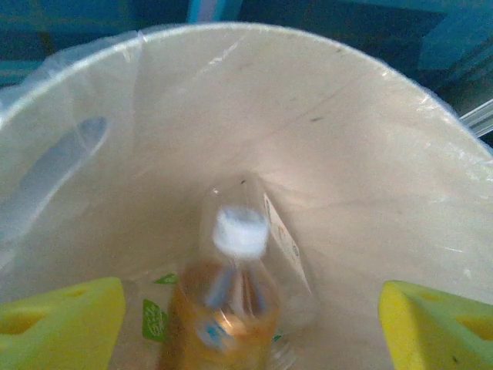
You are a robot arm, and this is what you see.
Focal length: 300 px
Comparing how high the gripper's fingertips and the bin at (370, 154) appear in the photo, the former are lower.
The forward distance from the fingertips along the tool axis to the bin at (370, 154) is 12.7 centimetres.
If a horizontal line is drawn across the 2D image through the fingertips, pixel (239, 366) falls below it.
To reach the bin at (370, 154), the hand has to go right.
